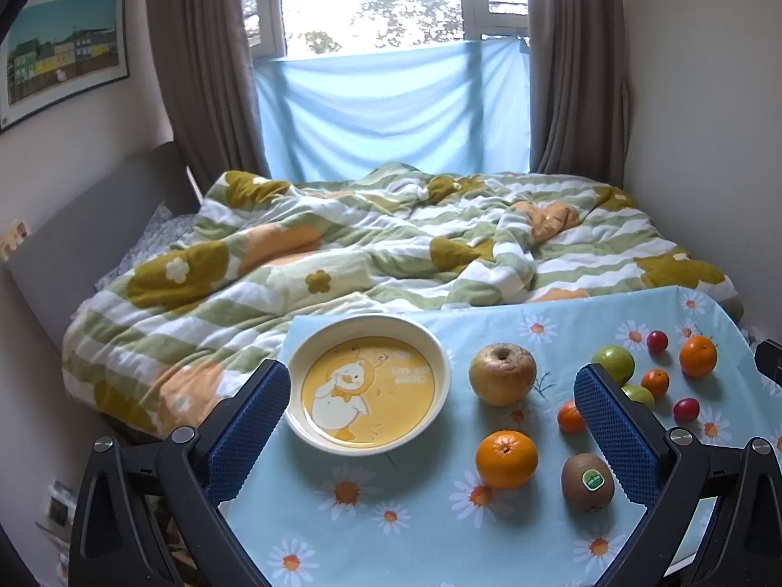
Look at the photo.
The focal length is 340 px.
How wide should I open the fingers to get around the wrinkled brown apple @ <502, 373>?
Approximately 7.2 centimetres
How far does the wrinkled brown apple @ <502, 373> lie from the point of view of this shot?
Approximately 31.9 centimetres
